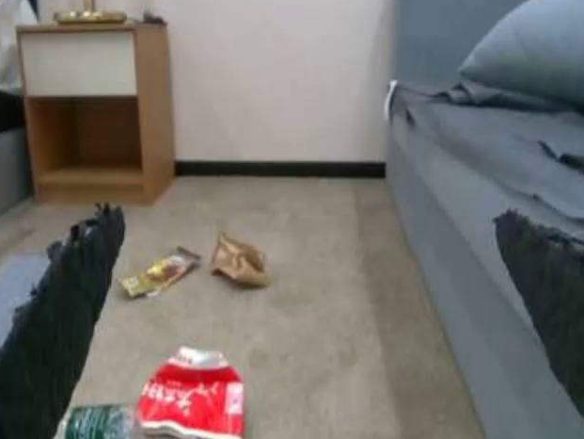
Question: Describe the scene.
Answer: A bedroom floor has a red-and-white packet, a yellowish wrapper, a crumpled brown paper item and part of a clear bottle with a green label on it. A grey bed is on the right, and a wooden nightstand stands near the wall on the left. Two dark gripper fingers show at the sides.

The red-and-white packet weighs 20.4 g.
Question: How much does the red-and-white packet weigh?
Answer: The red-and-white packet weighs 20.4 g.

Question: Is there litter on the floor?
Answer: Yes, there is.

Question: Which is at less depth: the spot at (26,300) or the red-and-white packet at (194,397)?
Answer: spot at (26,300)

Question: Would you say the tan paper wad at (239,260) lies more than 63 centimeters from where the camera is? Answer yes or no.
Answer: Yes.

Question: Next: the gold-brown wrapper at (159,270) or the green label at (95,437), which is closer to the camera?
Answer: green label

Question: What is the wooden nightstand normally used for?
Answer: It holds small items within reach of a bed.

